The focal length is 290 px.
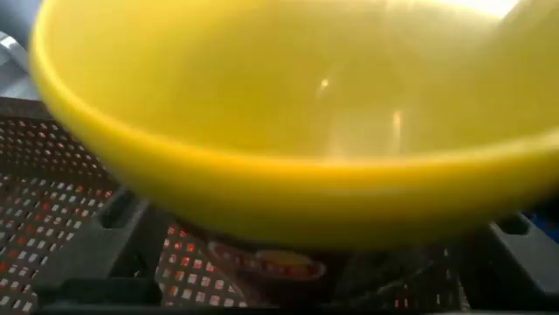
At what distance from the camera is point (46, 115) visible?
229 millimetres

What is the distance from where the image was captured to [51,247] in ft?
0.80

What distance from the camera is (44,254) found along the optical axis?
24.0 cm

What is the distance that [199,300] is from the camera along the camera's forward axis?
0.688ft

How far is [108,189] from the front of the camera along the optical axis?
26.9 centimetres

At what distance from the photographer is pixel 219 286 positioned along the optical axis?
214 millimetres
